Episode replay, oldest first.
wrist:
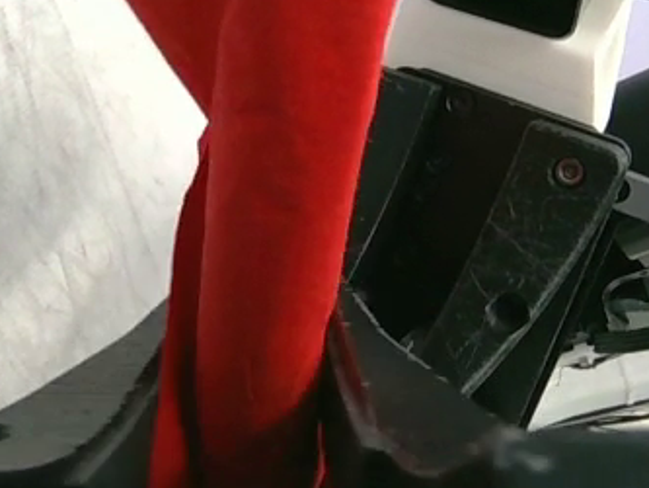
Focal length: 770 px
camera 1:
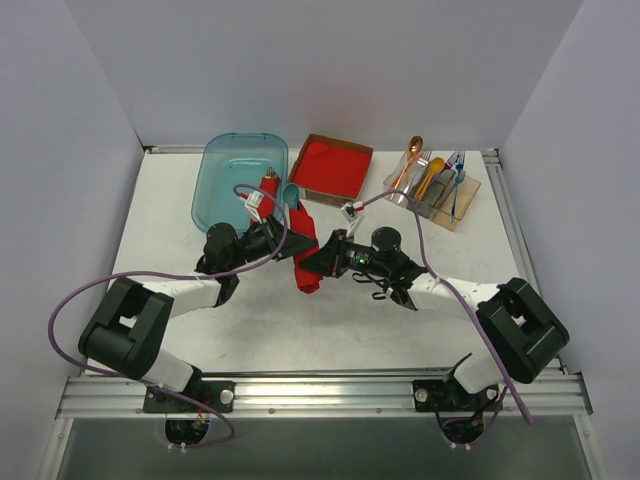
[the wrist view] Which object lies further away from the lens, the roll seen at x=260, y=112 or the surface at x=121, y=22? the surface at x=121, y=22
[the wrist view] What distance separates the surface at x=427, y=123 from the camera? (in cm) 18.2 centimeters
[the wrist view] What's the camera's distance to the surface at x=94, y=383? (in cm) 9.0 centimeters
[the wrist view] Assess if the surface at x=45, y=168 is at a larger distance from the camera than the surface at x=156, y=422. yes
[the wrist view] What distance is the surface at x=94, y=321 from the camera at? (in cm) 40.5 centimeters
